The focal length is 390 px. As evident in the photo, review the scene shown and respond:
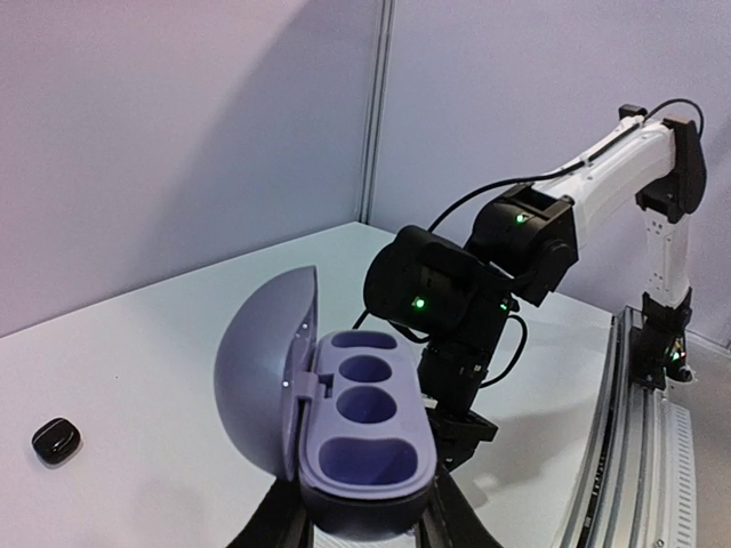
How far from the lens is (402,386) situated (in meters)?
0.08

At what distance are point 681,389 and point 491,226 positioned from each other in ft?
1.68

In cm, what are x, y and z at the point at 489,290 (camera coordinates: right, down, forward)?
(9.7, 1.7, 28.6)

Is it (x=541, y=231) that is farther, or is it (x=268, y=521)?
(x=541, y=231)

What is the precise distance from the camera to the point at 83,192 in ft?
1.57

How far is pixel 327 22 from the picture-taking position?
2.450 feet

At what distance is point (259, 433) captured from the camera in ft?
0.23

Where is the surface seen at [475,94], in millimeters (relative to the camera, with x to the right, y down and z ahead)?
(265, -410, 825)

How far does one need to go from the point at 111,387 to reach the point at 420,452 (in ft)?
1.52

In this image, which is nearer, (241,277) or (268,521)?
(268,521)

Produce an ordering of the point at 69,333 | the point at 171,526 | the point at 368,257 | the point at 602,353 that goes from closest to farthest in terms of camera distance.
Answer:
the point at 171,526, the point at 69,333, the point at 602,353, the point at 368,257

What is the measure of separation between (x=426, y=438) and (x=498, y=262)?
0.819 feet

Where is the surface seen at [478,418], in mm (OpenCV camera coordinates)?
(95, 123, 295)

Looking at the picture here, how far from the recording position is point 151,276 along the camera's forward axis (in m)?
0.63

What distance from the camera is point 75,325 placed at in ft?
1.57

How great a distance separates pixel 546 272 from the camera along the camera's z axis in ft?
0.89

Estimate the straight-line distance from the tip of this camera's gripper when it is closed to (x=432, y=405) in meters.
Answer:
0.22

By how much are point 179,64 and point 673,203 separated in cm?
73.1

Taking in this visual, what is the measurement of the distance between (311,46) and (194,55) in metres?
0.28

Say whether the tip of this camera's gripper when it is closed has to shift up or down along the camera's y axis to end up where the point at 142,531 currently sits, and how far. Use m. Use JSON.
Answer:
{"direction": "down", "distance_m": 0.170}

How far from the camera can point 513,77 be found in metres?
0.76

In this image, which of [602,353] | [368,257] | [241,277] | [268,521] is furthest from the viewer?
[368,257]

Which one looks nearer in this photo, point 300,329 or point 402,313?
point 300,329

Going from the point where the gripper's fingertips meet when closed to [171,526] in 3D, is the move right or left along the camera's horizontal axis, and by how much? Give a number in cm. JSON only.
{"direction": "left", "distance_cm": 16.3}

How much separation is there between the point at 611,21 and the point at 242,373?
3.027 ft

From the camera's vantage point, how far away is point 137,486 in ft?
0.92

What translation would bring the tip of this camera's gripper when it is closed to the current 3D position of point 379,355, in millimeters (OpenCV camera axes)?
(4, -31, 3)
